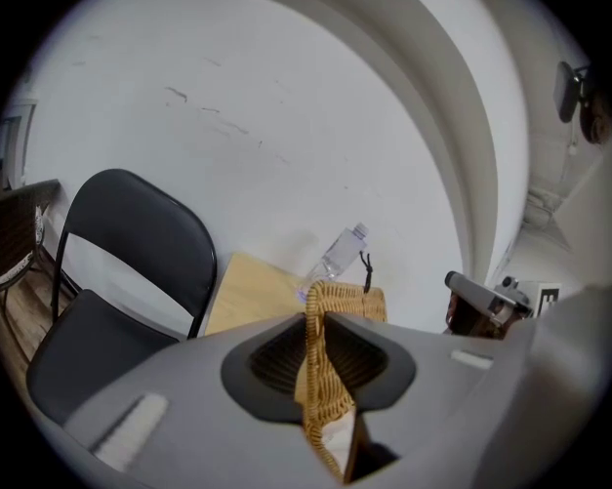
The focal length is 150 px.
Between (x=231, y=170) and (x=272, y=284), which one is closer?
(x=231, y=170)

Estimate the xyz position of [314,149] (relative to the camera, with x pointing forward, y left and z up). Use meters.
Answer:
(0.288, -0.019, 0.208)

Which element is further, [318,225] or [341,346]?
[318,225]

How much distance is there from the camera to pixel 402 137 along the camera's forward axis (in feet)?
0.993

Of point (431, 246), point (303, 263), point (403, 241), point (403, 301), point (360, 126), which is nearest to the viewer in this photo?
point (360, 126)

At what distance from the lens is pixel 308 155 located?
292mm

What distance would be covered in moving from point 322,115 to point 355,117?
3.22 inches

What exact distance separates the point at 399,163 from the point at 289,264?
0.426 metres

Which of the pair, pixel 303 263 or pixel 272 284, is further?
pixel 303 263

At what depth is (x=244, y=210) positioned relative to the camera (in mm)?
316

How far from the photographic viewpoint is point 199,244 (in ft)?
0.908

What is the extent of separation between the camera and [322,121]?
0.261m

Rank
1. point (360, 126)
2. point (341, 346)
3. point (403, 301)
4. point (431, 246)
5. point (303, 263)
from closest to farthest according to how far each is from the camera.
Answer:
point (341, 346)
point (360, 126)
point (303, 263)
point (431, 246)
point (403, 301)

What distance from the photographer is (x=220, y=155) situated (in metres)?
0.251

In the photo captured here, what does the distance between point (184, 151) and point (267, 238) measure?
0.274m

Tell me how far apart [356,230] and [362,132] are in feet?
0.790

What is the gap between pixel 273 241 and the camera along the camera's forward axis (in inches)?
14.43

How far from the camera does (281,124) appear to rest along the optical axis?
0.250m

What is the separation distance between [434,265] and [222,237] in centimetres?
93.6

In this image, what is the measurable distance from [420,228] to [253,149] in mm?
593

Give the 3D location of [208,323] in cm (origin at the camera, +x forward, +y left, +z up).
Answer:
(17.6, 14.1, -11.5)

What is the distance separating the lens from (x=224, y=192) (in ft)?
0.943

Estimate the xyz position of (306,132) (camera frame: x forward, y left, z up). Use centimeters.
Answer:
(26.7, 0.1, 23.9)
